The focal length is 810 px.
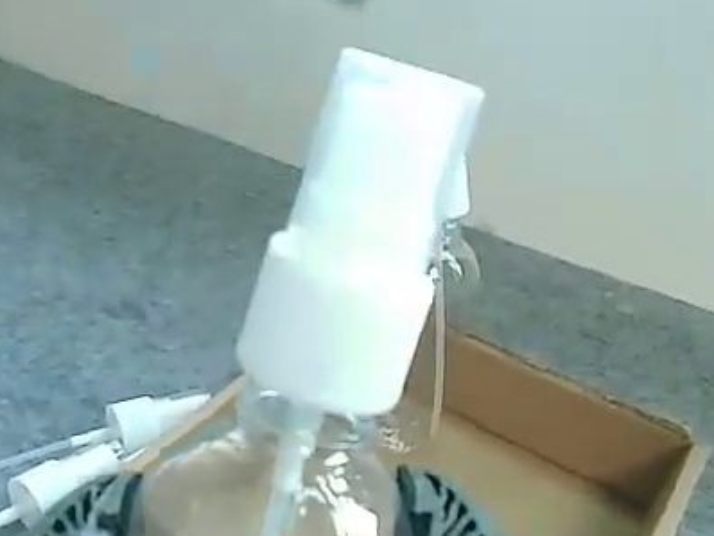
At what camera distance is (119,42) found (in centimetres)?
60.6

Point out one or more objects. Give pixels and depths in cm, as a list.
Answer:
- box (564, 477): 33.3 cm

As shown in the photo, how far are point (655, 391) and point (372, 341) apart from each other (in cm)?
33.2

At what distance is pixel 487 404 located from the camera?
1.137 ft

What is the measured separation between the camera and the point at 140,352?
1.219 ft

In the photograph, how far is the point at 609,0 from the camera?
43.5 cm

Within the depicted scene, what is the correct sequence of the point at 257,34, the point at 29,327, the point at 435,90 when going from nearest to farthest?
the point at 435,90
the point at 29,327
the point at 257,34

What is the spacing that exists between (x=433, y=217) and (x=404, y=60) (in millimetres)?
421

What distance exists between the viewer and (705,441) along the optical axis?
14.44 inches

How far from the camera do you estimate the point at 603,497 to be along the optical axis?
0.326 metres

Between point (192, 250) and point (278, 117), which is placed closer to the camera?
point (192, 250)

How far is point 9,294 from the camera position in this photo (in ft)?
1.305

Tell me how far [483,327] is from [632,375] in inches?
2.93

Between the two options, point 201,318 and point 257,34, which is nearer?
point 201,318

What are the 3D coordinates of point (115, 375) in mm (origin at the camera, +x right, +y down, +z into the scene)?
(-109, 48, 355)

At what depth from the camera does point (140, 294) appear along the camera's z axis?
411mm

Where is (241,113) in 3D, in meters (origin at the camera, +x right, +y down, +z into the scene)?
(-0.082, -0.108, 0.575)

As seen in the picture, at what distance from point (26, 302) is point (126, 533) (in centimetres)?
32.3
